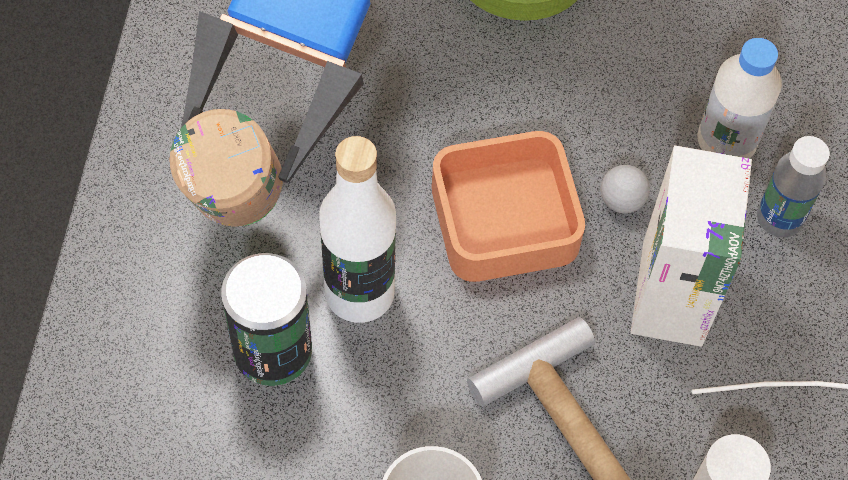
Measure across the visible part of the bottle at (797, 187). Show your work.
Physical span ≈ 4.2 cm
Endpoints: (772, 175), (817, 197)
Span in the image = sqrt((817 - 772)^2 + (197 - 175)^2) = 50 px
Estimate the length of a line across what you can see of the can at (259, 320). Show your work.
Physical span ≈ 6.3 cm
Endpoints: (228, 326), (308, 312)
Span in the image = sqrt((308 - 228)^2 + (326 - 312)^2) = 81 px
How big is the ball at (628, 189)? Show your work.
Physical span ≈ 4.1 cm
Endpoints: (601, 189), (649, 189)
Span in the image = 649 - 601 = 48 px
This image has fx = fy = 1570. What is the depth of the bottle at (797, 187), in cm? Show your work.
Distance = focal length * physical span / span in the image = 1570 * 4.2 / 50 = 131.9 cm
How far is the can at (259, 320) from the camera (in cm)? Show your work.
Distance = focal length * physical span / span in the image = 1570 * 6.3 / 81 = 122.1 cm
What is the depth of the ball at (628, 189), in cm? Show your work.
Distance = focal length * physical span / span in the image = 1570 * 4.1 / 48 = 134.1 cm
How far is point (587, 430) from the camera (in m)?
1.274
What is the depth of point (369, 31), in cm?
148.1
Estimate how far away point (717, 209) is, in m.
1.211
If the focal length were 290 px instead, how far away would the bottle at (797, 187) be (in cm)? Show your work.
Distance = focal length * physical span / span in the image = 290 * 4.2 / 50 = 24.4 cm
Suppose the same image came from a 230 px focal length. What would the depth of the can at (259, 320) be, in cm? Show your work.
Distance = focal length * physical span / span in the image = 230 * 6.3 / 81 = 17.9 cm
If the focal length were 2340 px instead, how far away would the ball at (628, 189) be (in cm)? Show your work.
Distance = focal length * physical span / span in the image = 2340 * 4.1 / 48 = 199.9 cm
